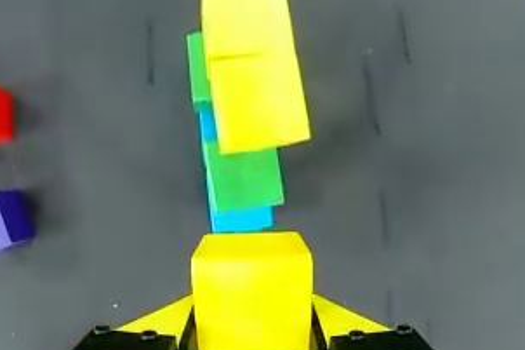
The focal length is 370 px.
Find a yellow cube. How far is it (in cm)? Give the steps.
Location: (252, 279)
Edge pixels: (193, 296), (310, 296)
Size in pixels = 310 - 193 = 117 px
True size ≈ 2.8 cm
Depth = focal length * true size / size in pixels = 370 * 2.8 / 117 = 8.9 cm
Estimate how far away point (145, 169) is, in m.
0.197
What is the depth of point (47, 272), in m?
0.187
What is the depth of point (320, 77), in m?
0.211
